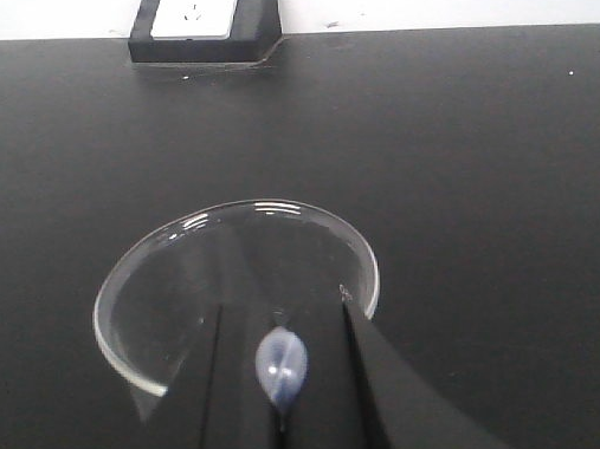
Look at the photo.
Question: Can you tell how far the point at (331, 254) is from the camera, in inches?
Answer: 7.0 in

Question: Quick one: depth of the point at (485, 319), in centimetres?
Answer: 27.6 cm

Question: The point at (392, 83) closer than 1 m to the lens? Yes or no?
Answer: Yes

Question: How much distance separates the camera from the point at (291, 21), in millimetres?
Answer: 655 mm

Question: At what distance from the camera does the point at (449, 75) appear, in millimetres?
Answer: 520 mm

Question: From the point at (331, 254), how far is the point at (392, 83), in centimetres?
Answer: 37.5 cm

